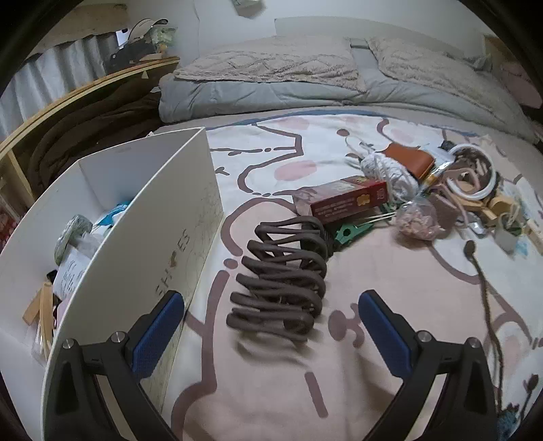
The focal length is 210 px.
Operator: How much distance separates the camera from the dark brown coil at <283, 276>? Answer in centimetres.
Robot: About 13.8 cm.
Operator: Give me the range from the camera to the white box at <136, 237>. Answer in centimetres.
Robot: About 10.7 cm.
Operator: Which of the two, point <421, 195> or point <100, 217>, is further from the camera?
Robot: Point <100, 217>.
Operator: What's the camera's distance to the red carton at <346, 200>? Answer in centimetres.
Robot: About 17.9 cm.
